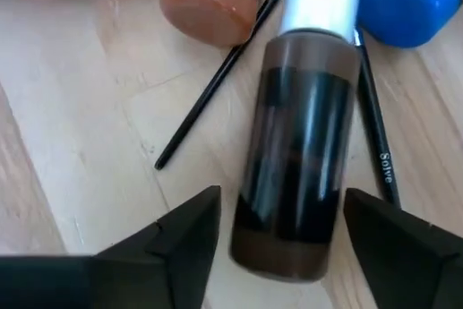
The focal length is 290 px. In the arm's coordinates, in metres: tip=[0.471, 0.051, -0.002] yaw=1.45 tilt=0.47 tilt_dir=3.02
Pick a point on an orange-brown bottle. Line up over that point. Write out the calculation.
Orange-brown bottle: pixel (211, 12)
Going straight down, the gripper lands at: (284, 198)
Offset right in the picture ≈ -0.024 m
Offset up in the picture ≈ 0.060 m
Picture right, in the arm's axes = (cos(yaw), sin(yaw)) = (cos(1.45), sin(1.45)) = (0.121, 0.993)
Picture up, in the arm's axes = (-sin(yaw), cos(yaw)) = (-0.993, 0.121)
Move = offset right × picture right + offset up × picture up = -0.024 × (0.121, 0.993) + 0.060 × (-0.993, 0.121) = (-0.062, -0.017) m
Goal = tip + move = (0.471, 0.051) + (-0.062, -0.017) = (0.409, 0.034) m
Distance to move = √((-0.062)² + (-0.017)²) = 0.064 m
Lined up to begin with (within 0.02 m)? 0.064 ≥ 0.02, so no
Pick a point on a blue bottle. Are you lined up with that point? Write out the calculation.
Blue bottle: pixel (404, 13)
Going straight down, the gripper lands at: (284, 198)
Offset right in the picture ≈ 0.041 m
Offset up in the picture ≈ 0.063 m
Picture right, in the arm's axes = (cos(yaw), sin(yaw)) = (cos(1.45), sin(1.45)) = (0.121, 0.993)
Picture up, in the arm's axes = (-sin(yaw), cos(yaw)) = (-0.993, 0.121)
Move = offset right × picture right + offset up × picture up = 0.041 × (0.121, 0.993) + 0.063 × (-0.993, 0.121) = (-0.058, 0.048) m
Goal = tip + move = (0.471, 0.051) + (-0.058, 0.048) = (0.413, 0.099) m
Distance to move = √((-0.058)² + 0.048²) = 0.075 m
Lined up (within 0.02 m)? 0.075 ≥ 0.02, so no
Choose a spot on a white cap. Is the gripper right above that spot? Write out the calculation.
White cap: pixel (321, 8)
Going straight down, the gripper lands at: (284, 198)
Offset right in the picture ≈ 0.010 m
Offset up in the picture ≈ 0.061 m
Picture right, in the arm's axes = (cos(yaw), sin(yaw)) = (cos(1.45), sin(1.45)) = (0.121, 0.993)
Picture up, in the arm's axes = (-sin(yaw), cos(yaw)) = (-0.993, 0.121)
Move = offset right × picture right + offset up × picture up = 0.010 × (0.121, 0.993) + 0.061 × (-0.993, 0.121) = (-0.059, 0.017) m
Goal = tip + move = (0.471, 0.051) + (-0.059, 0.017) = (0.412, 0.068) m
Distance to move = √((-0.059)² + 0.017²) = 0.061 m
Lined up (within 0.02 m)? 0.061 ≥ 0.02, so no
